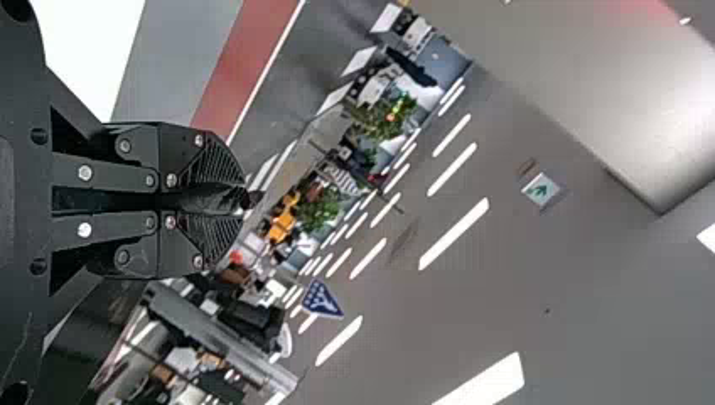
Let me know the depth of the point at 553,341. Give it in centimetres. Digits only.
215.8

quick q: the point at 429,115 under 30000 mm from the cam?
yes

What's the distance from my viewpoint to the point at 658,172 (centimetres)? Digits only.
198.6

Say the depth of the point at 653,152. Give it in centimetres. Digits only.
195.3

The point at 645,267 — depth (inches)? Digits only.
76.8

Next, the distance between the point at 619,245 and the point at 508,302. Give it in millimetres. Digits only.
891

